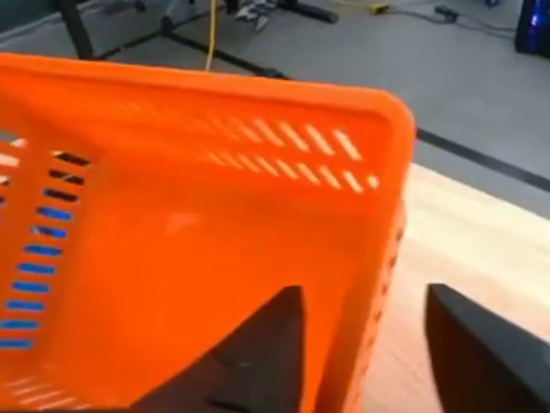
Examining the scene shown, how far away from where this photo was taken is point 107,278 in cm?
18.9

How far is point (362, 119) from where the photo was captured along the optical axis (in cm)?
10.8

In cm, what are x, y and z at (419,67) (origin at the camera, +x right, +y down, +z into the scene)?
(72.0, -69.0, 243.3)

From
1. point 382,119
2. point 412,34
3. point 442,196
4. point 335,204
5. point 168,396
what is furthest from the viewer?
point 412,34

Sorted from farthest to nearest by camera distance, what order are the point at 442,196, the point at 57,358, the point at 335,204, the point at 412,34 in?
1. the point at 412,34
2. the point at 442,196
3. the point at 57,358
4. the point at 335,204

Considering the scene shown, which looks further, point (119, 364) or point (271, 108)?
point (119, 364)

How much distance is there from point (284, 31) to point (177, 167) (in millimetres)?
2860

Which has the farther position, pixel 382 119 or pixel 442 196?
pixel 442 196

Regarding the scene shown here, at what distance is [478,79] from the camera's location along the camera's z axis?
7.515ft

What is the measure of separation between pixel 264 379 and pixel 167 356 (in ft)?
0.370

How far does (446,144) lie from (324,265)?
1.921 m

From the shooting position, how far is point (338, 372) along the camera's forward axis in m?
0.090

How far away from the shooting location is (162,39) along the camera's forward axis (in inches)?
113.67

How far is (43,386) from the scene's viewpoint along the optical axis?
0.180m

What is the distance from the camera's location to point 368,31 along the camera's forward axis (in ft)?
9.140

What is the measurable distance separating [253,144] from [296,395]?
7.6 cm

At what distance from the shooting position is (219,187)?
17.8cm

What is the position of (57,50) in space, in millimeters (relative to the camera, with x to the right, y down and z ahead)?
(-1161, -842, 2840)

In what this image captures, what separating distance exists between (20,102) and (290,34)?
2815 millimetres

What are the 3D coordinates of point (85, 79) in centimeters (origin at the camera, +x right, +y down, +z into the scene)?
(-5.3, -3.6, 14.9)

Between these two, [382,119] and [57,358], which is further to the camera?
[57,358]

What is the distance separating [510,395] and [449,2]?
3.326 meters

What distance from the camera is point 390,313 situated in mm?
251
